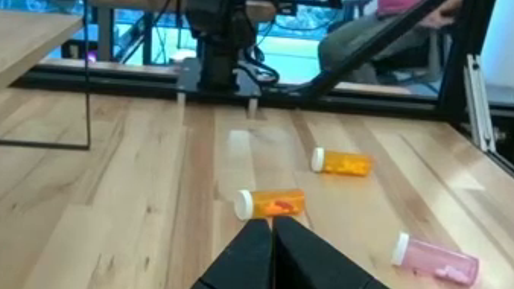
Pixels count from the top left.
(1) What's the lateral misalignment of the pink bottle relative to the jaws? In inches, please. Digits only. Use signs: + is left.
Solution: -6.8
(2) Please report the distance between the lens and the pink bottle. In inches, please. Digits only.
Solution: 15.7
